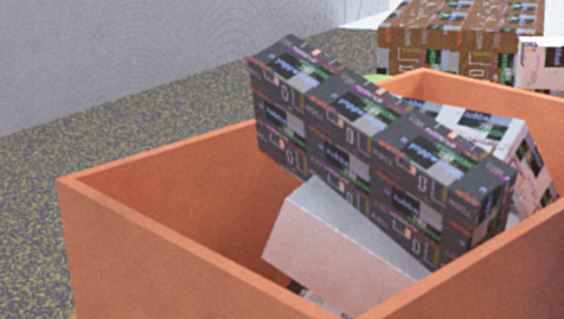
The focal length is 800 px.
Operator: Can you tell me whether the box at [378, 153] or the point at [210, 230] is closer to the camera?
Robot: The box at [378, 153].
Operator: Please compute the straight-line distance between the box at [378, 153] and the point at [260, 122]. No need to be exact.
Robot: 12 cm.
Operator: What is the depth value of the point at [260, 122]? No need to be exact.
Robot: 56 cm.
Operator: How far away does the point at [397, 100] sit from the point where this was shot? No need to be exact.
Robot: 49 cm.
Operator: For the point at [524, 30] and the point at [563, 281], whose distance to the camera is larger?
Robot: The point at [524, 30].
